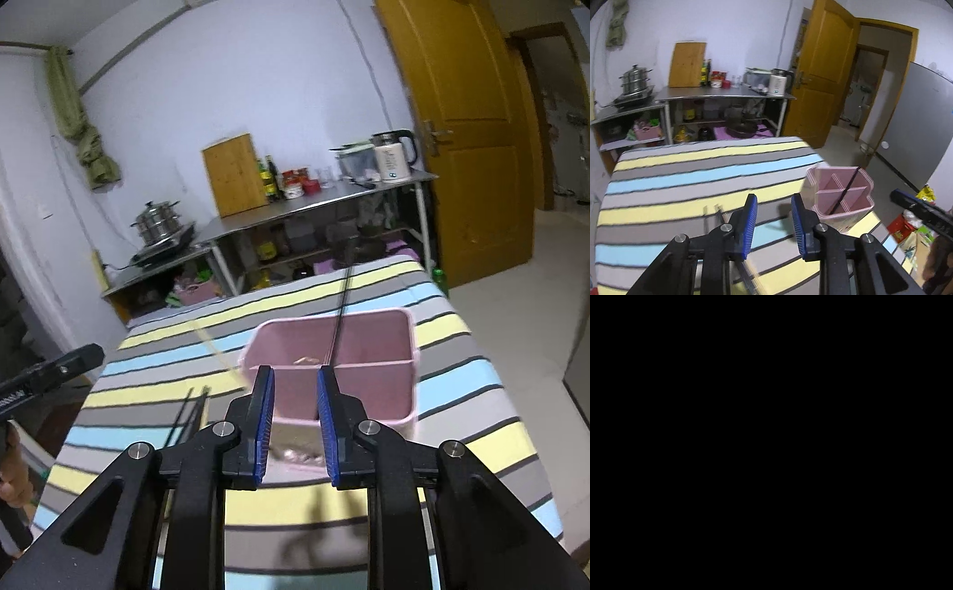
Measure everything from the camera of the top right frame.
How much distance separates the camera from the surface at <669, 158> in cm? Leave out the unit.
41.9

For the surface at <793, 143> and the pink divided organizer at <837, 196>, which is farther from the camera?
surface at <793, 143>

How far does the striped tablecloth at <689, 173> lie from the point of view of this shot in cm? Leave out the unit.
38.9

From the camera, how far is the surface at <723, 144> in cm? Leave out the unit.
54.5

